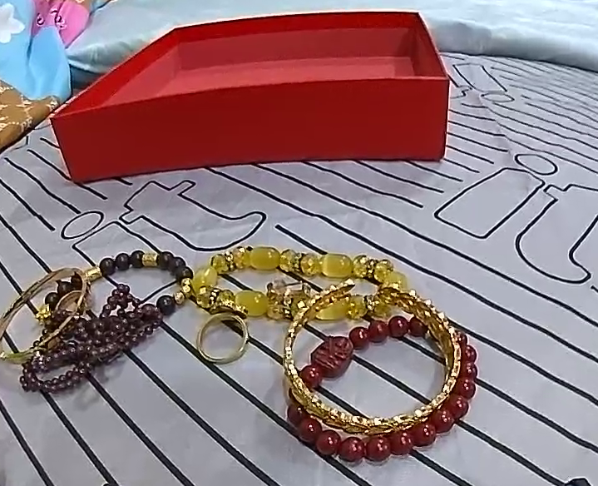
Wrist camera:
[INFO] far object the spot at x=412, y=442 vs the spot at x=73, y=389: the spot at x=73, y=389
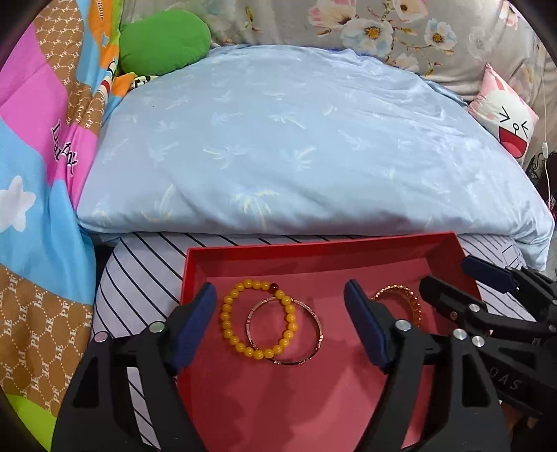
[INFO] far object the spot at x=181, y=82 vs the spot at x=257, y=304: the spot at x=181, y=82
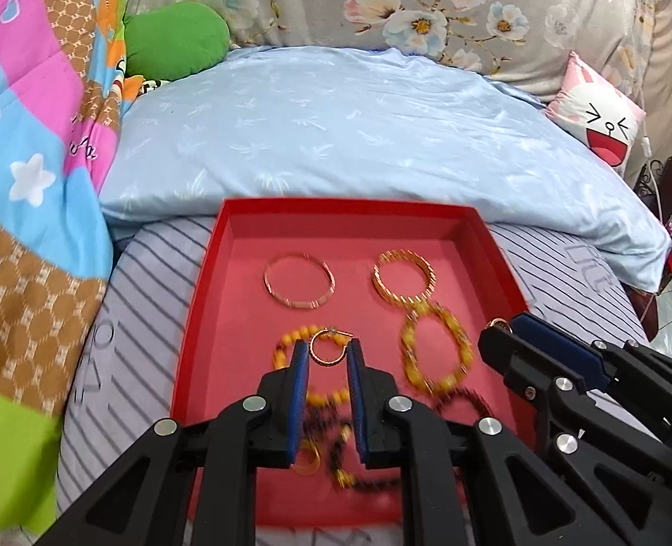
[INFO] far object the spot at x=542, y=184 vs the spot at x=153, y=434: the spot at x=542, y=184
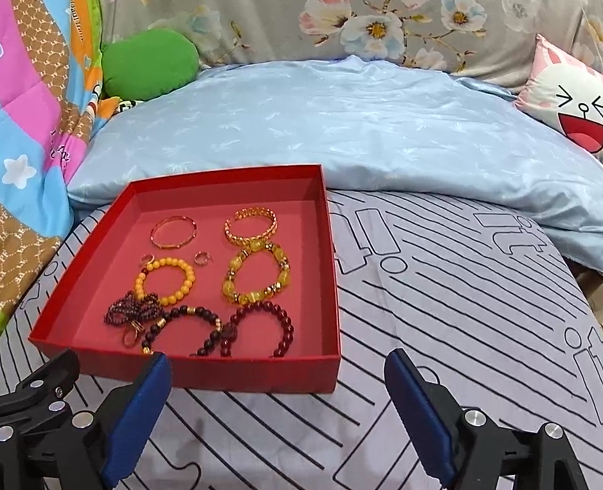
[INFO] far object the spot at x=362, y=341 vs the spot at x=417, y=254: the spot at x=417, y=254
